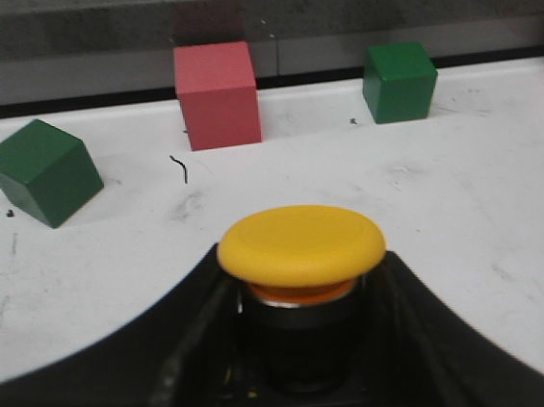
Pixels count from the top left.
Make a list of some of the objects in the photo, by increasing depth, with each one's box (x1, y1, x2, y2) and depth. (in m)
- green block: [0, 119, 103, 228], 0.314 m
- red block: [174, 41, 262, 150], 0.353 m
- green block: [363, 42, 437, 123], 0.386 m

